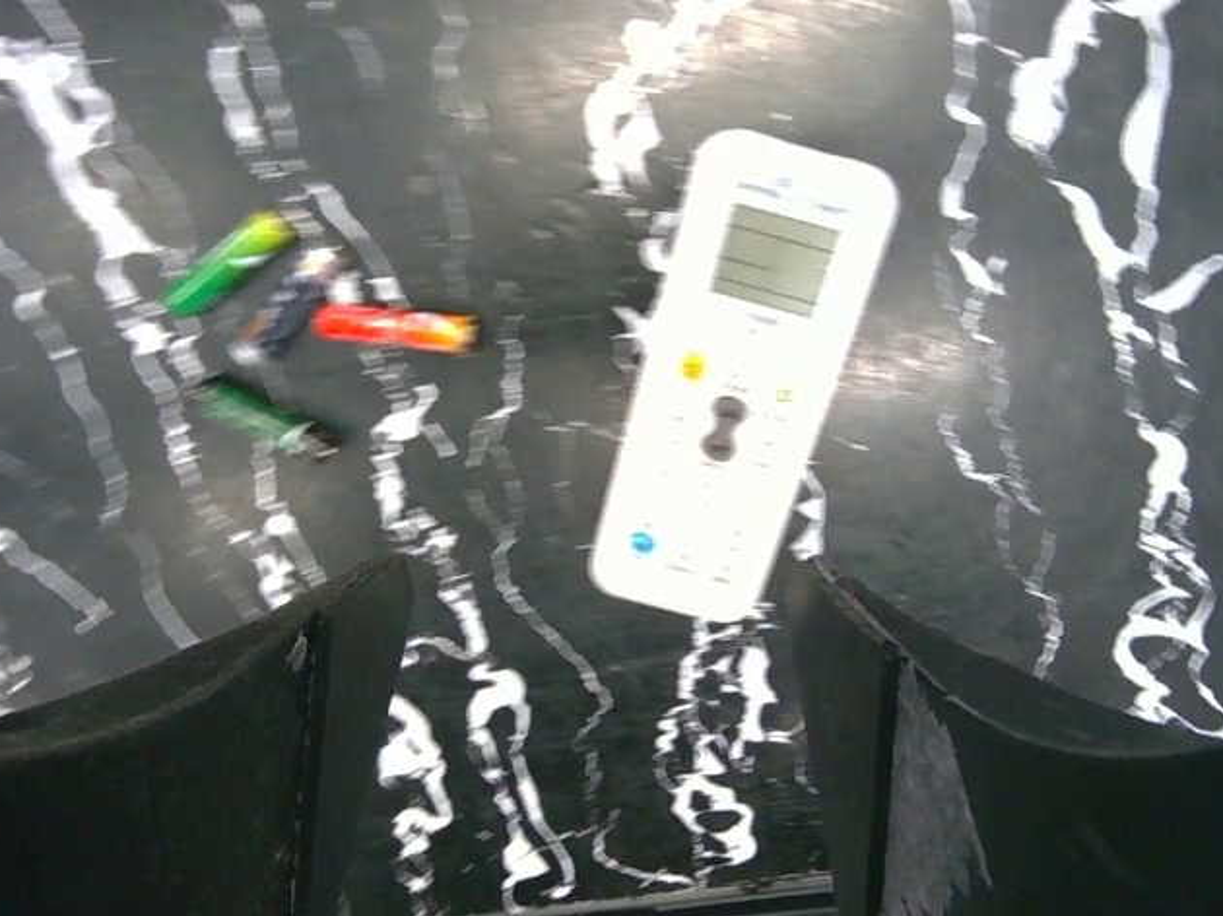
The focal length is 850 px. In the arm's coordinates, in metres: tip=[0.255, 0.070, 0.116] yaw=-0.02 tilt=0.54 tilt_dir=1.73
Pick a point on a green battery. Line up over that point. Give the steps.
Green battery: pixel (263, 237)
Going straight down, the gripper lands at: (638, 432)
Gap right in the picture ~ -0.105 m
Gap up in the picture ~ 0.052 m
Picture right, in the arm's axes = (cos(yaw), sin(yaw)) = (cos(-0.02), sin(-0.02)) = (1.000, -0.020)
Picture up, in the arm's axes = (-sin(yaw), cos(yaw)) = (0.020, 1.000)
Move = gap right * picture right + gap up * picture up = -0.105 * (1.000, -0.020) + 0.052 * (0.020, 1.000) = (-0.104, 0.054) m
New position = tip + move = (0.255, 0.070) + (-0.104, 0.054) = (0.151, 0.124) m
Length of the move = sqrt((-0.104)**2 + 0.054**2) = 0.117 m
Lined up already (within 0.02 m)? 0.117 >= 0.02, so no
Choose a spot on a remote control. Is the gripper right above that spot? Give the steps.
Remote control: pixel (789, 208)
Going straight down, the gripper lands at: (638, 432)
Gap right in the picture ~ 0.038 m
Gap up in the picture ~ 0.059 m
Picture right, in the arm's axes = (cos(yaw), sin(yaw)) = (cos(-0.02), sin(-0.02)) = (1.000, -0.020)
Picture up, in the arm's axes = (-sin(yaw), cos(yaw)) = (0.020, 1.000)
Move = gap right * picture right + gap up * picture up = 0.038 * (1.000, -0.020) + 0.059 * (0.020, 1.000) = (0.039, 0.058) m
New position = tip + move = (0.255, 0.070) + (0.039, 0.058) = (0.294, 0.128) m
Length of the move = sqrt(0.039**2 + 0.058**2) = 0.070 m
Lined up (within 0.02 m)? 0.070 >= 0.02, so no
